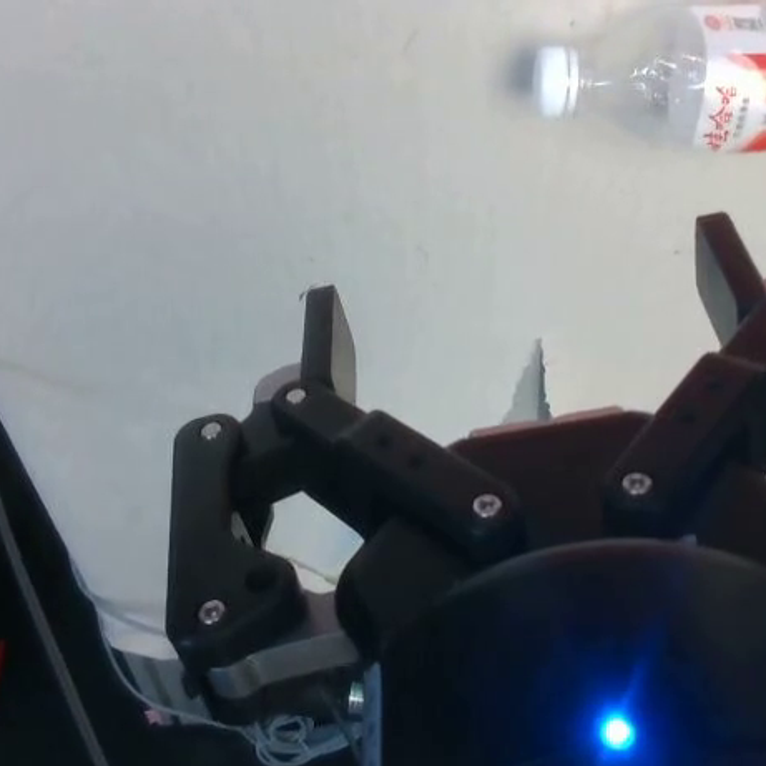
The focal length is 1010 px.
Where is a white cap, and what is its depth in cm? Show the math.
Position in the image: (554, 62)
Edge pixels: (534, 82), (579, 82)
Span in pixels = 579 - 534 = 45 px
Physical span ≈ 2.1 cm
Depth = focal length * physical span / span in pixels = 1010 * 2.1 / 45 = 47.1 cm
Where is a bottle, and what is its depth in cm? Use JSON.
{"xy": [716, 78], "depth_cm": 46.1}
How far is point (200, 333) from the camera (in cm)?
65.2
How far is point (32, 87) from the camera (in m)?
0.529
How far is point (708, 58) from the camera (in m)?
0.460
